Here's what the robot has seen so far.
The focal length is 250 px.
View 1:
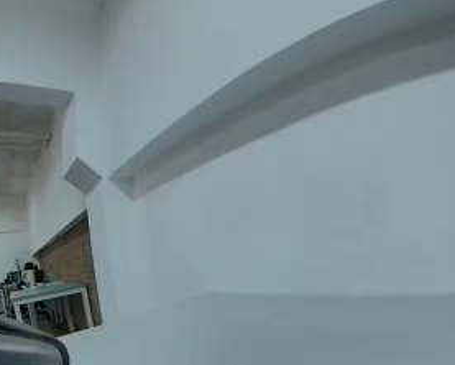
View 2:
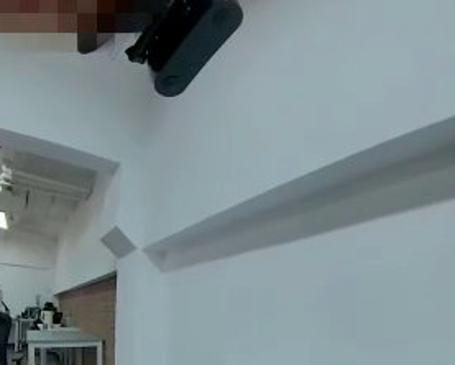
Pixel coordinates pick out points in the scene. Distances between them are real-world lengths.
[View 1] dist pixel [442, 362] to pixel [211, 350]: 43.1 cm
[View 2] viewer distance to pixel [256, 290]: 95.3 cm
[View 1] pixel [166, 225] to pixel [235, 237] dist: 49.0 cm
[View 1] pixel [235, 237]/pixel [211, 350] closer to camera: Pixel [211, 350]
